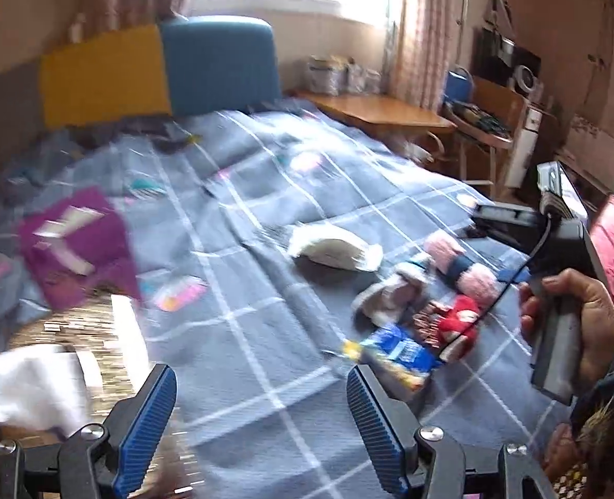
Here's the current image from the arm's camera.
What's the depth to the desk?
108.0 cm

